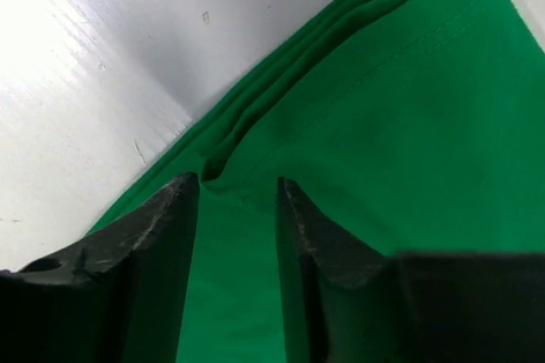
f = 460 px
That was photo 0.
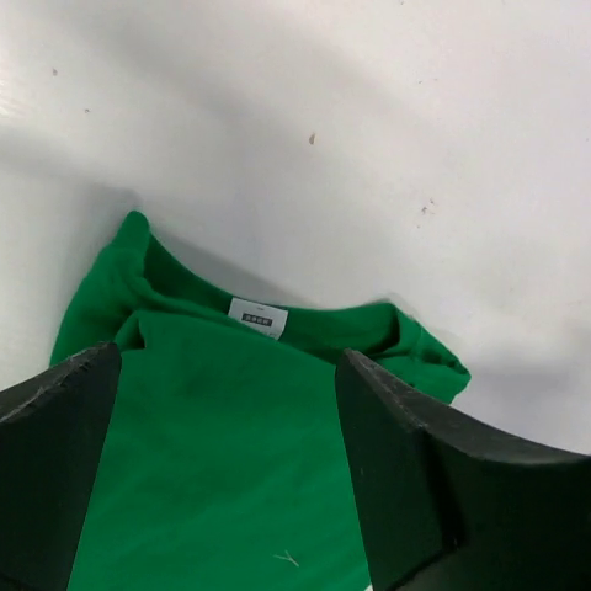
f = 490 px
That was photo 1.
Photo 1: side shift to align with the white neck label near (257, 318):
right by 1.2 centimeters
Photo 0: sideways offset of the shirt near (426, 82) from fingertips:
right by 6.6 centimeters
